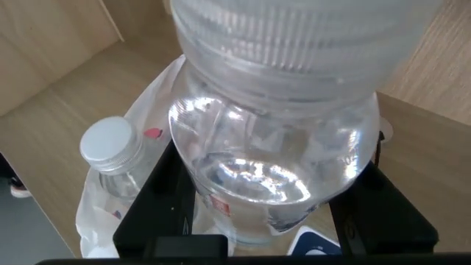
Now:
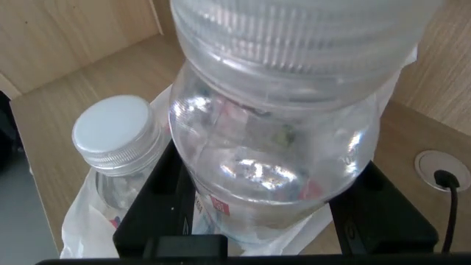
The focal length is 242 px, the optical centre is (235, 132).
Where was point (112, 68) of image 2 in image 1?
[80, 81]
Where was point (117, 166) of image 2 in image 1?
[115, 168]
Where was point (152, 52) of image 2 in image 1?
[117, 60]
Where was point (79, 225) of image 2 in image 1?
[89, 220]
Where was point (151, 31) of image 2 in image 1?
[112, 38]
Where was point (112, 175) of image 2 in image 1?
[112, 174]
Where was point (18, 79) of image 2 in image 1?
out of view
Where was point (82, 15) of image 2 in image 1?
[41, 34]
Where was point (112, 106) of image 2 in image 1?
[104, 126]
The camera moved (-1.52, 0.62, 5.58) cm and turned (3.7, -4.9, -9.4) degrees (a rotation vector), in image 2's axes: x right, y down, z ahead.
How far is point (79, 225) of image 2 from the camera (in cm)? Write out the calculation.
Match in image 1: (89, 220)
Lens distortion: small
Corrected for the turn = (89, 220) rotated by (-3.7, 4.9, 9.4) degrees = (100, 210)
Disparity in x = 100 - 79 = 21 px
Pixels from centre = 100 - 235 = -135 px
Depth = (focal length * move right - pixels from centre * move ahead) / disparity = (242 * (-1.52) - (-135) * 5.58) / 21 = (-367.84 - (-753.3)) / 21 = 385.46 / 21 = 18.4 cm
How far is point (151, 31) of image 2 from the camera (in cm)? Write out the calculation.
Match in image 1: (112, 38)
Lens distortion: small
Corrected for the turn = (112, 38) rotated by (-3.7, 4.9, 9.4) degrees = (154, 43)
Disparity in y = 43 - 31 = 12 px
Pixels from centre = 43 - 132 = -89 px
Depth = (focal length * move down - pixels from centre * move ahead) / disparity = (242 * 0.62 - (-89) * 5.58) / 12 = (150.04 - (-496.62)) / 12 = 646.66 / 12 = 53.9 cm
